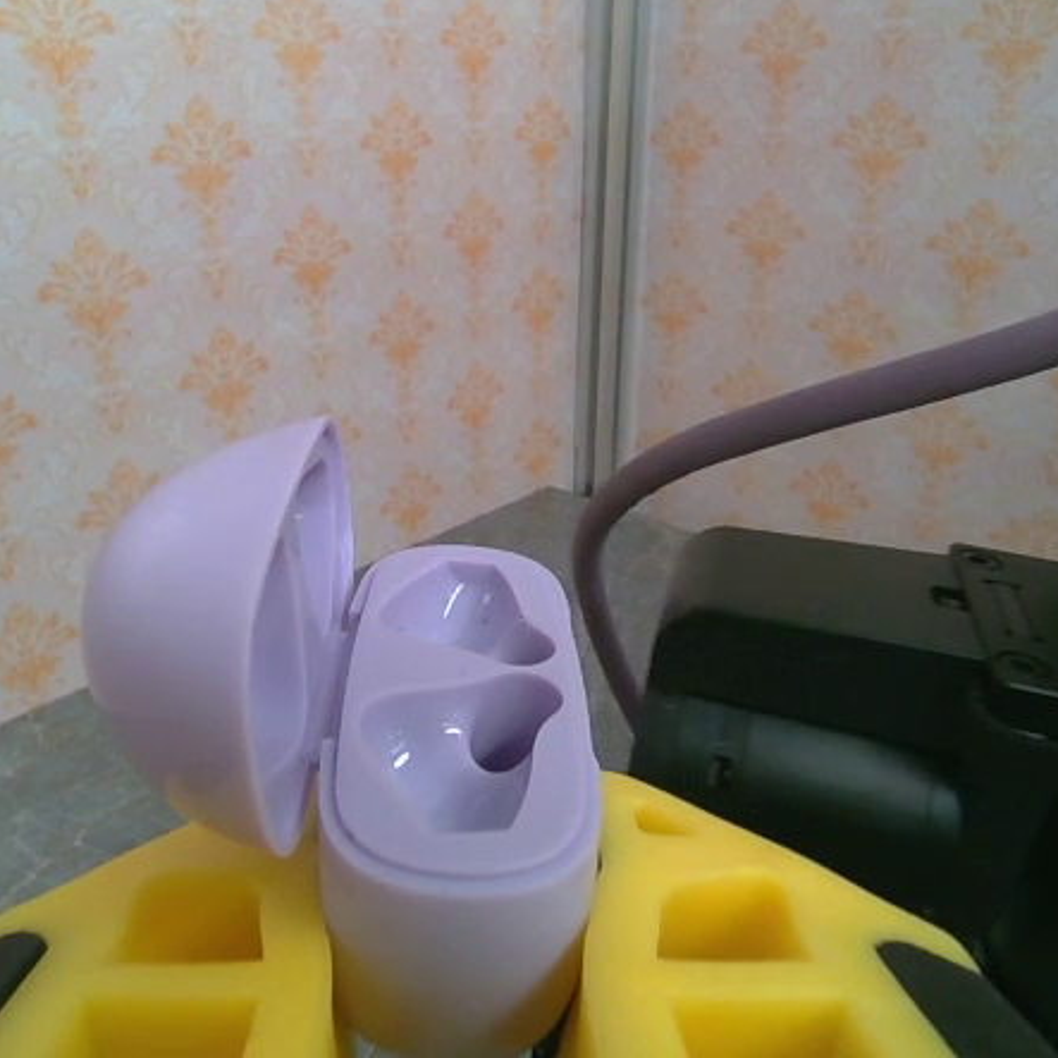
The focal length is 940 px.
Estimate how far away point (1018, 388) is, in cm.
58.3
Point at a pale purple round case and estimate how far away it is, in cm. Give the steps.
Position in the image: (421, 693)
Endpoints: (182, 472), (576, 951)
Size in the image = sqrt((576 - 182)^2 + (951 - 472)^2) = 620 px
Actual size: about 4.5 cm
Depth = focal length * actual size / size in the image = 940 * 4.5 / 620 = 6.8 cm
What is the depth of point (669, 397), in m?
0.768
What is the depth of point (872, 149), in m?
0.604
